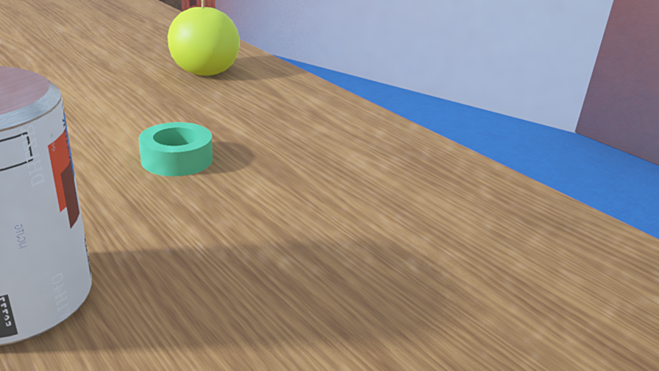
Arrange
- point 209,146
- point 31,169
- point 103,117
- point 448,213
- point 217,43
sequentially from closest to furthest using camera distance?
point 31,169 < point 448,213 < point 209,146 < point 103,117 < point 217,43

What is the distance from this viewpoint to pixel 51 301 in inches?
10.58

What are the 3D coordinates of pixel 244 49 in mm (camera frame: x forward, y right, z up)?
(685, -99, 158)

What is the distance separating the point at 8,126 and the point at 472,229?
0.270 meters

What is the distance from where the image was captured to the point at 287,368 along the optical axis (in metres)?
0.268

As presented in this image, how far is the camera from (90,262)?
32.5cm

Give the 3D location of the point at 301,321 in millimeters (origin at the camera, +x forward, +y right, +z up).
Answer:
(295, -14, -68)

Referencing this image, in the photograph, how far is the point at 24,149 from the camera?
0.764ft

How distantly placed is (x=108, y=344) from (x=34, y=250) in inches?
2.20

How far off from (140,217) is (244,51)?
359mm

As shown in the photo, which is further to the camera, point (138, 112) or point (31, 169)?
point (138, 112)

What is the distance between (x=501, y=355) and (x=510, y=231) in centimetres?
11.6

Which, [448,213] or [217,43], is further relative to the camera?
[217,43]

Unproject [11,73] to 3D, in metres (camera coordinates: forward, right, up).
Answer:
(0.263, -0.142, 0.050)

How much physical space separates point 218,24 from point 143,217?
0.863 feet

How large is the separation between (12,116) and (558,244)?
0.310 m

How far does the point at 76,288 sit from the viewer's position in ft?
0.926

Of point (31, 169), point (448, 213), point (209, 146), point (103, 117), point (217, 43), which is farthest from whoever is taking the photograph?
point (217, 43)

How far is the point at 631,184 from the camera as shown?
2.449 meters

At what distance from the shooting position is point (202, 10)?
22.43 inches

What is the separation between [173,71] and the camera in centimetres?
60.3

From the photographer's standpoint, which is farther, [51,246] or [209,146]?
[209,146]

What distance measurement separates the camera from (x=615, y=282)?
341 mm
